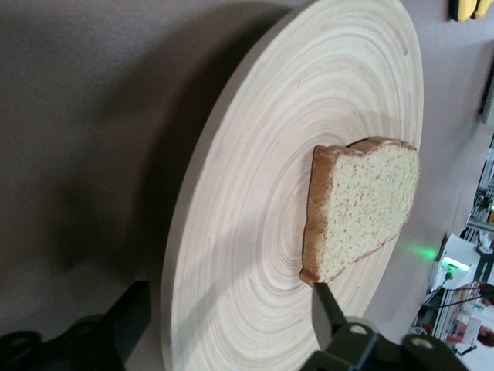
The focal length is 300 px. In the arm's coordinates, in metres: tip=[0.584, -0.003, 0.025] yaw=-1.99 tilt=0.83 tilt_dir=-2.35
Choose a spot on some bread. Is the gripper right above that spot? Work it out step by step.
Bread: pixel (367, 204)
Going straight down, the gripper lands at: (226, 299)
Error right in the image ≈ 0.148 m
Error up in the image ≈ 0.014 m
Image right, in the arm's axes = (cos(yaw), sin(yaw)) = (cos(-1.99), sin(-1.99)) = (-0.407, -0.913)
Image up, in the arm's axes = (-sin(yaw), cos(yaw)) = (0.913, -0.407)
Move = error right · image right + error up · image up = 0.148 · (-0.407, -0.913) + 0.014 · (0.913, -0.407) = (-0.047, -0.141) m
Target = tip + move = (0.584, -0.003) + (-0.047, -0.141) = (0.537, -0.144) m
Length of the move = √((-0.047)² + (-0.141)²) = 0.149 m
Lined up (within 0.02 m)? 0.149 ≥ 0.02, so no
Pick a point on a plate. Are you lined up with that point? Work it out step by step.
Plate: pixel (255, 201)
Going straight down, the gripper lands at: (226, 299)
Error right in the image ≈ 0.030 m
Error up in the image ≈ 0.048 m
Image right, in the arm's axes = (cos(yaw), sin(yaw)) = (cos(-1.99), sin(-1.99)) = (-0.407, -0.913)
Image up, in the arm's axes = (-sin(yaw), cos(yaw)) = (0.913, -0.407)
Move = error right · image right + error up · image up = 0.030 · (-0.407, -0.913) + 0.048 · (0.913, -0.407) = (0.032, -0.047) m
Target = tip + move = (0.584, -0.003) + (0.032, -0.047) = (0.616, -0.050) m
Length of the move = √(0.032² + (-0.047)²) = 0.057 m
Lined up (within 0.02 m)? 0.057 ≥ 0.02, so no
